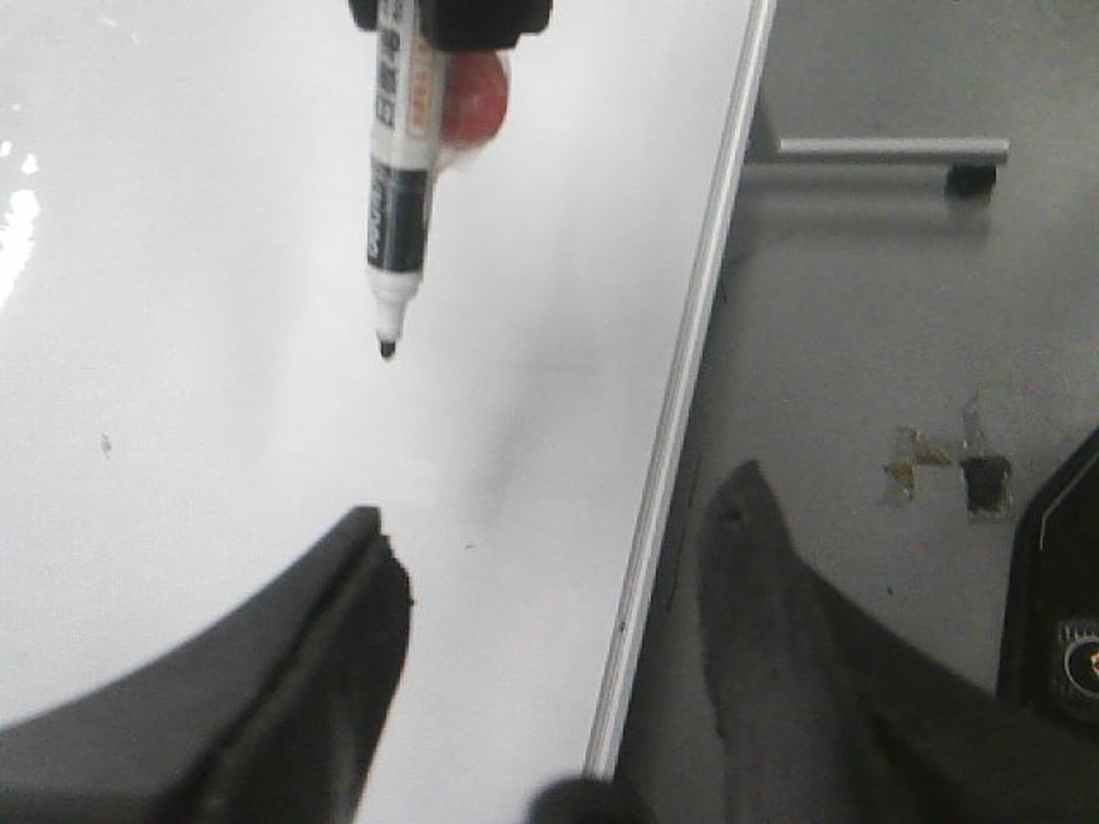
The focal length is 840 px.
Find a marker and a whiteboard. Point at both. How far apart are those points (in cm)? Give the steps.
Marker: at (409, 90), depth ~ 17.9 cm
Whiteboard: at (203, 407), depth ~ 32.3 cm
Offset across the image ~ 12.6 cm
Depth offset = 32.3 - 17.9 = 14.4 cm
Distance = sqrt(offset across the image**2 + depth offset**2) = sqrt(12.6**2 + 14.4**2) = 19.1 cm
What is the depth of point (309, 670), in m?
0.081
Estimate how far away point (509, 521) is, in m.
0.392
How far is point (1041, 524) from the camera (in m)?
0.922
